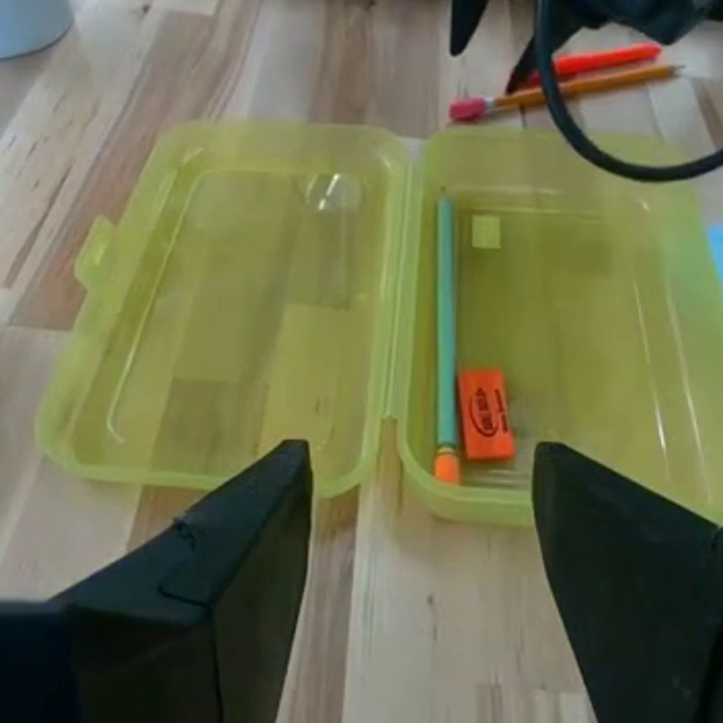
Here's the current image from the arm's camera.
To line up on the orange pencil at (473, 107), the camera view shows the gripper should go up.
With respect to the fingers, the orange eraser at (485, 426) is located on the right.
Looking down the gripper's axis, the fingertips are behind the orange pencil at (473, 107) by 36.5 cm.
Aligning the TCP with the orange pencil at (473, 107) requires a shift to the right.
Counting only the direction the gripper points, the orange eraser at (485, 426) is ahead of the jaw tips by 16.5 cm.
